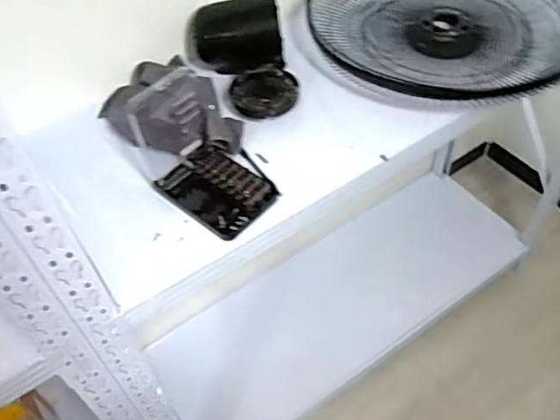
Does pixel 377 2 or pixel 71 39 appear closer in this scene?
pixel 71 39

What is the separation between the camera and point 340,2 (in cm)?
105.8

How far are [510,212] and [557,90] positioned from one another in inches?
27.60

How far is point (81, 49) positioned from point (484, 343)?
1270 millimetres

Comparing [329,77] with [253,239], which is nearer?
[253,239]

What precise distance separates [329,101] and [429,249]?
0.862 m

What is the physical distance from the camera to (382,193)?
176.6 cm

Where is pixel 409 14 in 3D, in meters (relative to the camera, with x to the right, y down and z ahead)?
(0.236, -0.355, 1.039)

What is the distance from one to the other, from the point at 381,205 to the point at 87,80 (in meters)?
1.072

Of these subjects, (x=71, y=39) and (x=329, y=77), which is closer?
(x=71, y=39)

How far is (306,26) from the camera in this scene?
3.374ft

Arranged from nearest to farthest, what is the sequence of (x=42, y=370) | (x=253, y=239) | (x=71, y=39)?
1. (x=42, y=370)
2. (x=253, y=239)
3. (x=71, y=39)

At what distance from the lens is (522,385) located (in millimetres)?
1509

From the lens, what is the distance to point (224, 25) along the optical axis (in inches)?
39.19

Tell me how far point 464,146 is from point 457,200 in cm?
35.7

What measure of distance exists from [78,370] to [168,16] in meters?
0.603

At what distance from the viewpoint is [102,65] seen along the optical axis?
0.935 metres

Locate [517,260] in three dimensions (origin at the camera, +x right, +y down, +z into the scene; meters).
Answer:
(0.688, 0.148, 1.629)

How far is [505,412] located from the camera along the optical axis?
1459 mm

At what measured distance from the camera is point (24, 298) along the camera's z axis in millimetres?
607

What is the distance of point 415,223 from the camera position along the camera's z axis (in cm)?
173.1

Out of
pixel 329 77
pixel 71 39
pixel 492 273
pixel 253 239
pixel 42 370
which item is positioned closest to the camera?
pixel 42 370

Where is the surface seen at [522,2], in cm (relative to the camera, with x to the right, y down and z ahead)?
(43.4, -37.2, 102.1)
